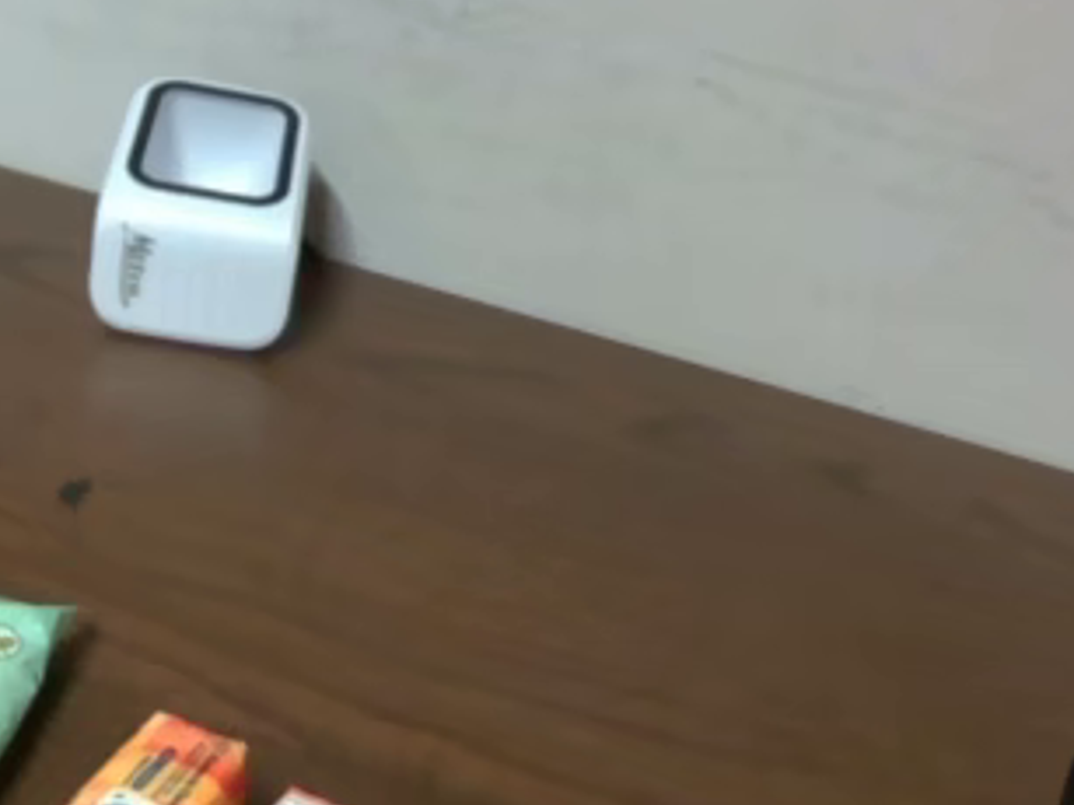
1. Check whether the white scanner cube measures more than 1 inch from side to side.
Yes.
2. Could you estimate how far the white scanner cube is from the camera?
19.3 inches.
